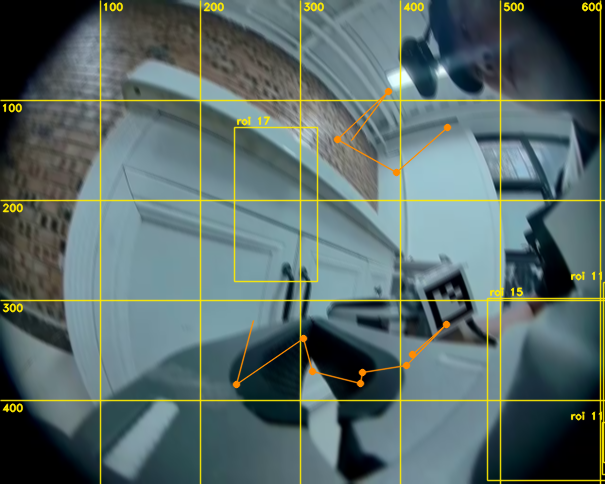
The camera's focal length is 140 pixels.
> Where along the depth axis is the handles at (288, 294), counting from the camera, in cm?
Looks like 23.2 centimeters.
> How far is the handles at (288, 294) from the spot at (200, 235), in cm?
That's roughly 16.1 centimeters.
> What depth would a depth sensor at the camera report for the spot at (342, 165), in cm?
Estimated at 117.8 centimeters.
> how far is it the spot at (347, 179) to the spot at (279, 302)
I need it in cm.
Best guess: 128.8 centimeters.
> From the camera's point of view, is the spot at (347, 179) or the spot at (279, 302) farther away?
My answer is the spot at (347, 179).
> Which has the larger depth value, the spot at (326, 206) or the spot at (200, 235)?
The spot at (326, 206), by depth.
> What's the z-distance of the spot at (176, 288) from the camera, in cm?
The depth is 13.9 centimeters.
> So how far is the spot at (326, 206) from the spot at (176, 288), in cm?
Looks like 31.4 centimeters.
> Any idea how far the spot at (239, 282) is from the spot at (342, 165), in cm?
That's roughly 131.9 centimeters.
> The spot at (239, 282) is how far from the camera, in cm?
It's about 19.7 centimeters away.
